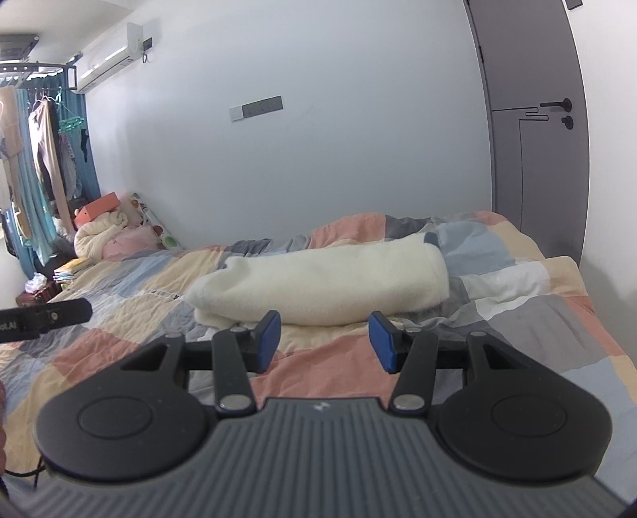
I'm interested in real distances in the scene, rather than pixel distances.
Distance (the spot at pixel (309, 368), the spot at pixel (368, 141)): 159 centimeters
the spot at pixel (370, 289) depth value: 46 centimeters
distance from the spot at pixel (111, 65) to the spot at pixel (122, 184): 103 centimeters
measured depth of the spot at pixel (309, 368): 40 centimeters
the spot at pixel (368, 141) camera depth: 173 centimeters
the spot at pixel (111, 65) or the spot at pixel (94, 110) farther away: the spot at pixel (94, 110)
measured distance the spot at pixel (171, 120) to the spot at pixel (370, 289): 203 centimeters
